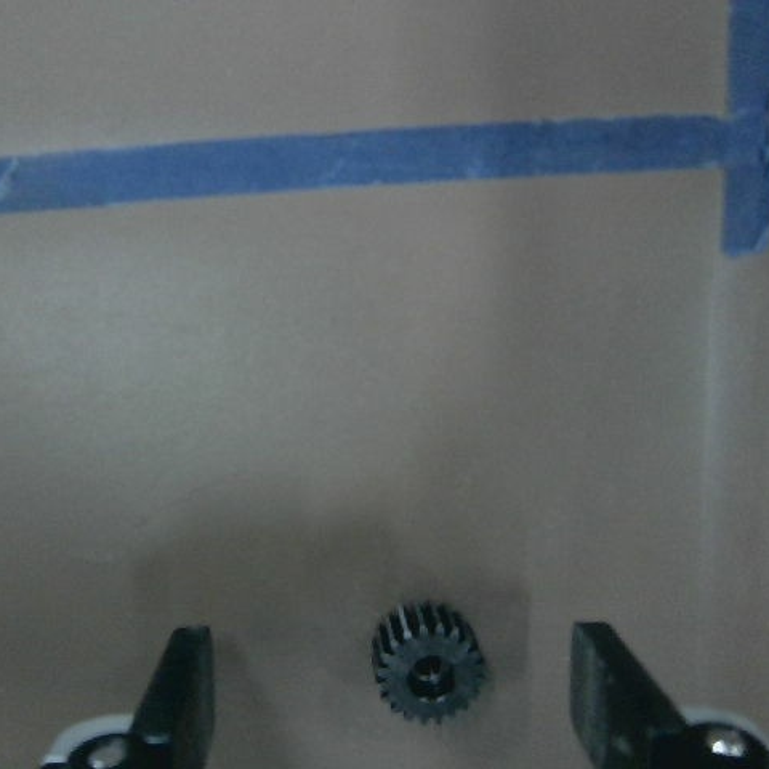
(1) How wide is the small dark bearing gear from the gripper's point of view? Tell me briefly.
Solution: Close to 2.1 cm.
